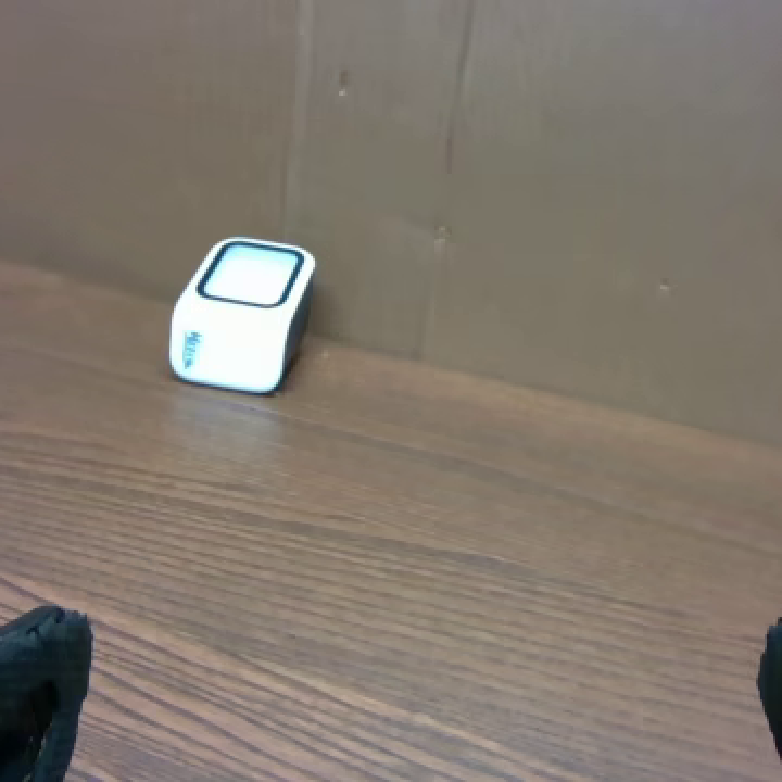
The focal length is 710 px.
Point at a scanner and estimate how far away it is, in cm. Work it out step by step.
Position in the image: (240, 316)
Edge pixels: (176, 301), (302, 326)
Size in the image = √((302 - 176)² + (326 - 301)²) = 128 px
Real size ≈ 9.6 cm
Distance from the camera = focal length · real size / size in the image = 710 · 9.6 / 128 = 53.2 cm
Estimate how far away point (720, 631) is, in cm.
38.1
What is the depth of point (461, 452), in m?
0.515
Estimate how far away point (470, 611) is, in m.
0.368
